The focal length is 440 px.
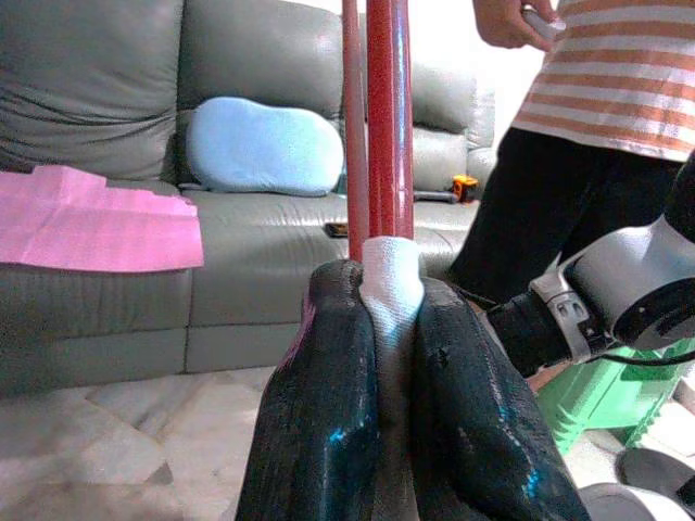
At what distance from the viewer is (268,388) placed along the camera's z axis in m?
0.066

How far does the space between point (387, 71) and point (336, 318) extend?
53 millimetres

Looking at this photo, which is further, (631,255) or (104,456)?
(104,456)

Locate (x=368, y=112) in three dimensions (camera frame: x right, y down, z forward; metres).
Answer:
(0.004, -0.031, 0.092)

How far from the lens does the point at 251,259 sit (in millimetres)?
996

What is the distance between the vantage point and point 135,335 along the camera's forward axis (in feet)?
3.196

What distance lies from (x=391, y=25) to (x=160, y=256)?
2.900 feet

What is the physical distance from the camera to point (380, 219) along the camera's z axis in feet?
0.294

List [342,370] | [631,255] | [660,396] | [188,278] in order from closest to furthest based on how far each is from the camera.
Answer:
1. [342,370]
2. [631,255]
3. [188,278]
4. [660,396]

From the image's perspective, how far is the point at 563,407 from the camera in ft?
3.822

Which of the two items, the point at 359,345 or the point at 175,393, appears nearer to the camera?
the point at 359,345

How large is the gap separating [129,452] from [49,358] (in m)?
0.267

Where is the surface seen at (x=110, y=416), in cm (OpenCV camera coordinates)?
(-56.5, 37.1, 101.6)

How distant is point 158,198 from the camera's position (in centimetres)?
111.2

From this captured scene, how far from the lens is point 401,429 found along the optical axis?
0.072 m

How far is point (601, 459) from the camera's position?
1227mm

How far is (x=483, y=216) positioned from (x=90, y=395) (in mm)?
1021

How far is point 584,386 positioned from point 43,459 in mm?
1256

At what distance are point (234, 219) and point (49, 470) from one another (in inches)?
25.74

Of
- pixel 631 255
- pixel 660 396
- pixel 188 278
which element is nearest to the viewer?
pixel 631 255

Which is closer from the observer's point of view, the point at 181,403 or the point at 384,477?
the point at 384,477

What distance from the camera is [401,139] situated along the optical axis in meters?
0.090

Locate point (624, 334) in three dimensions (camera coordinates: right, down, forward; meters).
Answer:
(0.177, 0.050, 0.280)
